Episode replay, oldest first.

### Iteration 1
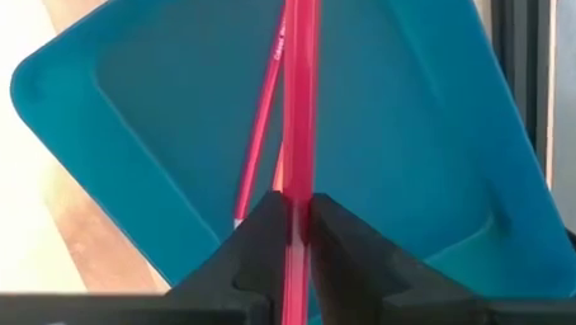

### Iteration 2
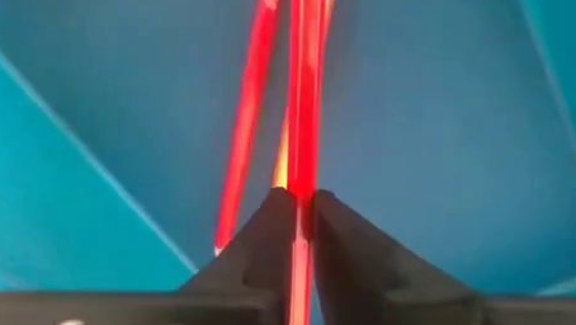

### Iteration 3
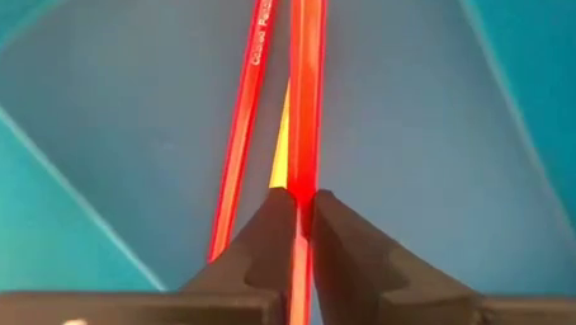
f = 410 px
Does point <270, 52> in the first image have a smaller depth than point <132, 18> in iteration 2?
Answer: No.
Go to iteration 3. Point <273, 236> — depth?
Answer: 0.077 m.
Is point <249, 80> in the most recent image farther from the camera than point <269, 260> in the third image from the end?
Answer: Yes.
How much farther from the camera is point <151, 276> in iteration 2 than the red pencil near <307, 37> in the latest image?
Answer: 0.081 m.
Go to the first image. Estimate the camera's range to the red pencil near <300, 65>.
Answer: 0.089 m.
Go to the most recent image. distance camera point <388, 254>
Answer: 0.071 m.
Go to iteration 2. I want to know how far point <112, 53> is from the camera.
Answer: 0.148 m.
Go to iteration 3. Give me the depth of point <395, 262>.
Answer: 0.068 m.
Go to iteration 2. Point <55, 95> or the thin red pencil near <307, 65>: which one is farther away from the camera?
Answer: Point <55, 95>.
